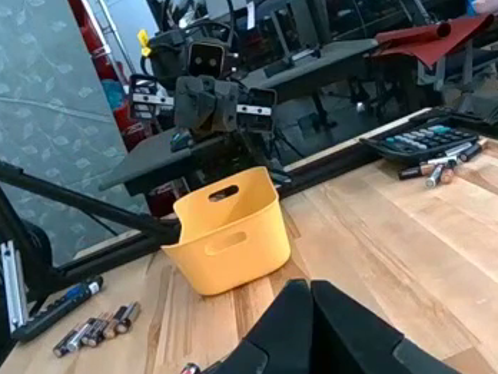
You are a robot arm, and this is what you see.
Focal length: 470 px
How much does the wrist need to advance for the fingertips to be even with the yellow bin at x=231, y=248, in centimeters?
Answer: Around 37.1 cm
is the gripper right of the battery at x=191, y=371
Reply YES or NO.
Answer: YES
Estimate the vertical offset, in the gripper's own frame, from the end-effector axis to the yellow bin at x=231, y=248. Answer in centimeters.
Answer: Down 15.3 cm
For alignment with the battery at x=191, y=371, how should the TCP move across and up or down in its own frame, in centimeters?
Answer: Left 8.1 cm, then down 21.1 cm
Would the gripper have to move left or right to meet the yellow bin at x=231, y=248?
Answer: Left
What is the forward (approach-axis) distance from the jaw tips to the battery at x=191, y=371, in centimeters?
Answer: Around 23.7 cm
